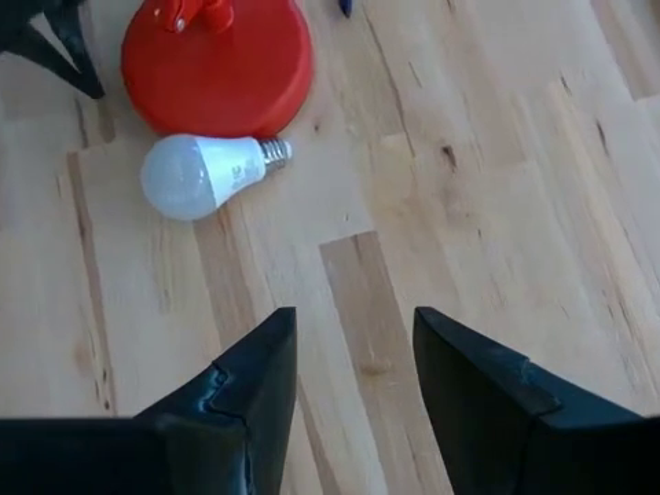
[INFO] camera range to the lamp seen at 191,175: 29 cm.
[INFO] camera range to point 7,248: 33 cm.
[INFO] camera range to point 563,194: 34 cm.
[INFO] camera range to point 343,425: 31 cm.
